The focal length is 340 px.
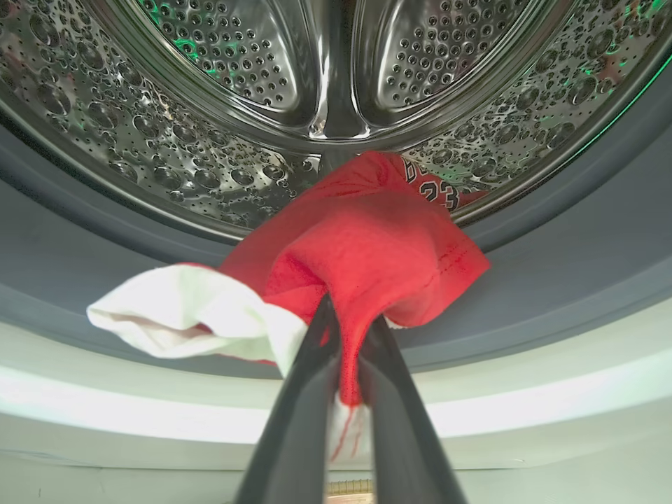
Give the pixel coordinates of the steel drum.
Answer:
[242,64]

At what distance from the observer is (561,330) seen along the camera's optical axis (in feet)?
0.429

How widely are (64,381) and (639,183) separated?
27.9cm

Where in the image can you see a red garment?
(369, 237)

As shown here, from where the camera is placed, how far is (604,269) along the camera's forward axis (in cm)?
11.4

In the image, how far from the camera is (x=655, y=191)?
0.105 meters

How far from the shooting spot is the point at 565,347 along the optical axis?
0.157 meters

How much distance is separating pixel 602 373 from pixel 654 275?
0.085 metres

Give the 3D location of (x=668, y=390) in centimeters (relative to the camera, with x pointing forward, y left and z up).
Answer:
(14.6, -15.9, -6.6)

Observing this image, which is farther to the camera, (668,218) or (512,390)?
(512,390)

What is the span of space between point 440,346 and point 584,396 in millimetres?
89

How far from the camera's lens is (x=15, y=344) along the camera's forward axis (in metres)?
0.171

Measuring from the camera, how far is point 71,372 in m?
0.182

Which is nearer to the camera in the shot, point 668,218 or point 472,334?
point 668,218

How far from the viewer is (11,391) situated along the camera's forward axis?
0.601ft

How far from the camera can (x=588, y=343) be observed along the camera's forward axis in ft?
0.497

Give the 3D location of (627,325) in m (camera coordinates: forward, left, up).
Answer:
(0.137, -0.127, -0.032)
